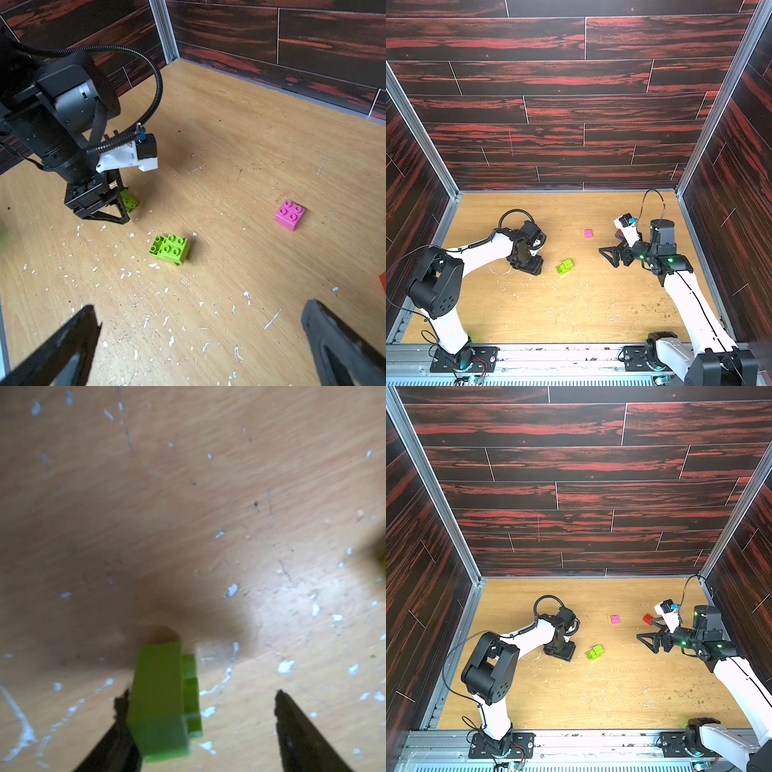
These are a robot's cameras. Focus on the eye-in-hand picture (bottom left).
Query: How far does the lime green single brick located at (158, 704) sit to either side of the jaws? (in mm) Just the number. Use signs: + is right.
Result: -17
